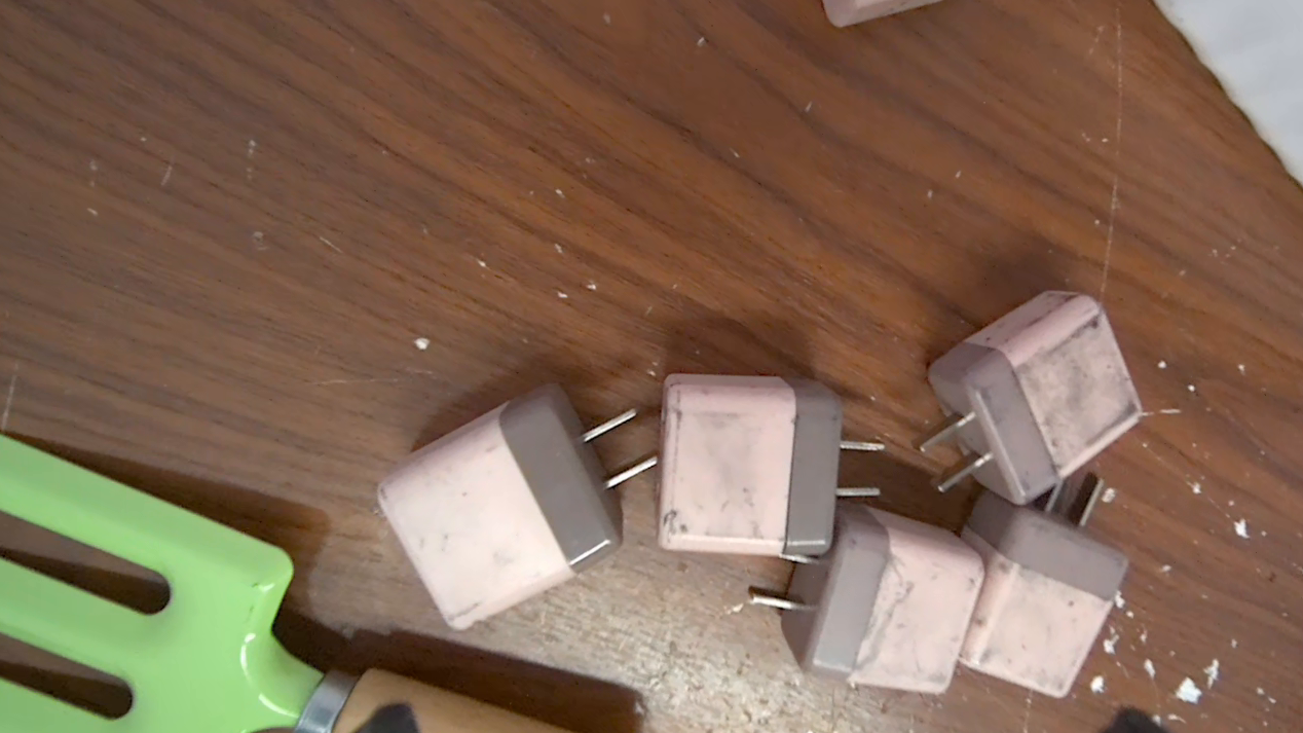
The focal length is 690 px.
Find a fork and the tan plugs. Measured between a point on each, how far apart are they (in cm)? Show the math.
Fork: at (84, 622), depth ≈ 16.2 cm
Tan plugs: at (757, 505), depth ≈ 17.6 cm
Difference across the image ≈ 16.0 cm
Depth difference = 17.6 - 16.2 = 1.4 cm
Distance = sqrt(difference across the image^2 + depth difference^2) = sqrt(16.0^2 + 1.4^2) = 16.1 cm
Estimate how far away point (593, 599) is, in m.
0.196
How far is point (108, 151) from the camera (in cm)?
16.0
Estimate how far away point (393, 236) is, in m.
0.175
